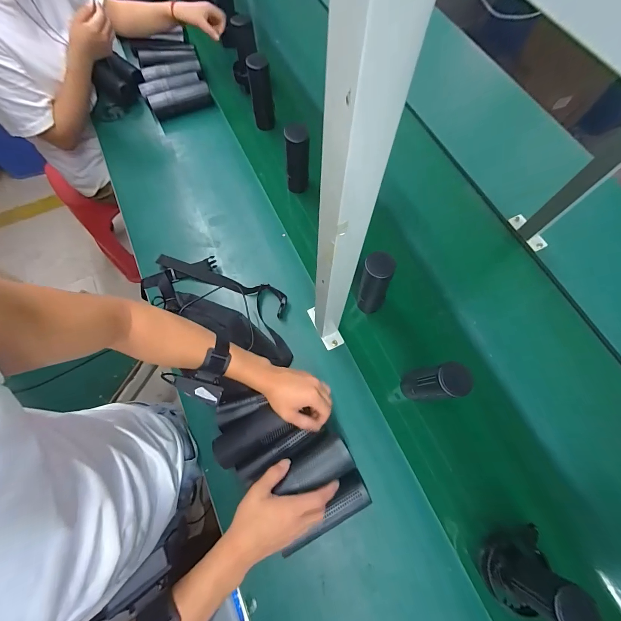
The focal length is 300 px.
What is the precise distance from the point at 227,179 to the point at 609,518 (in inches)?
43.08

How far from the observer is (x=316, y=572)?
512 millimetres

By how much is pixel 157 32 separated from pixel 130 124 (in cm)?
28.9

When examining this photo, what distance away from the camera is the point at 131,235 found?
2.380 feet

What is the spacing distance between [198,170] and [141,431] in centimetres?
66.0

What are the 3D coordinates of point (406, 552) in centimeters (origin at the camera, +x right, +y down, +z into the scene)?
(16.4, 41.3, 51.2)

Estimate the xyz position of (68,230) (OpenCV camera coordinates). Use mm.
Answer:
(-1351, -445, 1675)

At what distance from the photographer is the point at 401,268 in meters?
0.724

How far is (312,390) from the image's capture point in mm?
467

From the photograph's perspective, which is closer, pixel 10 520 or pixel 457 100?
pixel 10 520

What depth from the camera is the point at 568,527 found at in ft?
1.919

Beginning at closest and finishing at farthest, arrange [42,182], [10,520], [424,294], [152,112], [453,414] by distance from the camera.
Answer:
1. [10,520]
2. [453,414]
3. [424,294]
4. [152,112]
5. [42,182]

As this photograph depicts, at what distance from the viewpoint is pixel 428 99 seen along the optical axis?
29.89 inches

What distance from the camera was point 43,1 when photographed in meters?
0.736

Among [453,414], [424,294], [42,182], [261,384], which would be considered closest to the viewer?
[261,384]

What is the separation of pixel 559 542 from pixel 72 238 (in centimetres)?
228.6

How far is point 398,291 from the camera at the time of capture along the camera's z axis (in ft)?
2.352

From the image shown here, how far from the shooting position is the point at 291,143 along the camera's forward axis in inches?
24.75

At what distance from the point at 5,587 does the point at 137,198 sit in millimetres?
802

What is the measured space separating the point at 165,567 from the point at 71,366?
413mm

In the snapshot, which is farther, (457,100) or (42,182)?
(42,182)

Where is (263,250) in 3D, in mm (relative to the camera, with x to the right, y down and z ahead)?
(-110, -141, 704)
